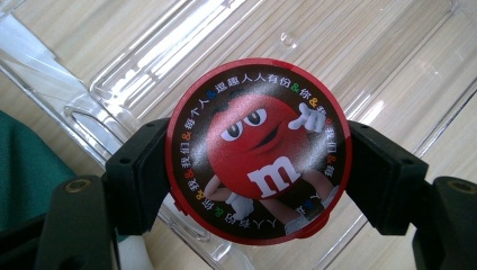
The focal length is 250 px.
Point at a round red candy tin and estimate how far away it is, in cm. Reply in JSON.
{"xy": [259, 137], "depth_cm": 7.5}
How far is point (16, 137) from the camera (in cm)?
12.6
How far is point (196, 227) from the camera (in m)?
0.17
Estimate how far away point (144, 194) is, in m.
0.07
